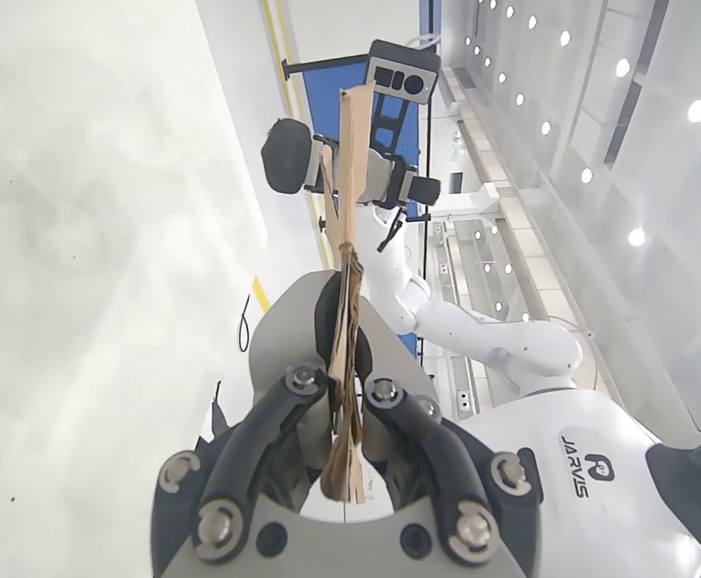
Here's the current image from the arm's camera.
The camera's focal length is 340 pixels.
camera proximity the surface at (673, 463) vs the surface at (267, 303) = the surface at (673, 463)
the surface at (115, 318)–the surface at (267, 303) distance = 1.93 meters
camera depth of the surface at (622, 100) = 4.07 meters
straight-line distance the surface at (499, 187) to the surface at (673, 463) = 6.86 meters
distance camera to the surface at (499, 187) = 6.45 meters
the surface at (632, 150) depth = 4.07 meters
d(the surface at (632, 150), the surface at (320, 250)) = 4.03 meters
depth excess of the surface at (320, 250) over the surface at (115, 318) = 3.39 meters
